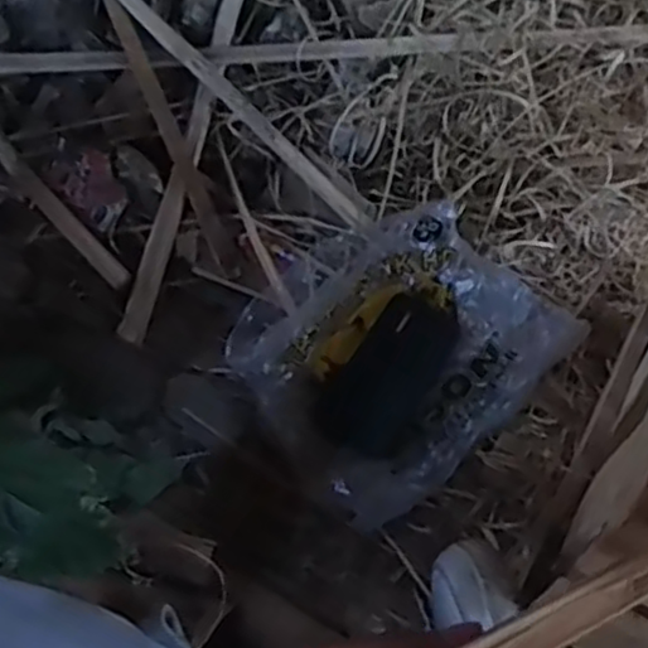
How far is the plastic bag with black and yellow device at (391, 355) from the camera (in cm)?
78.9
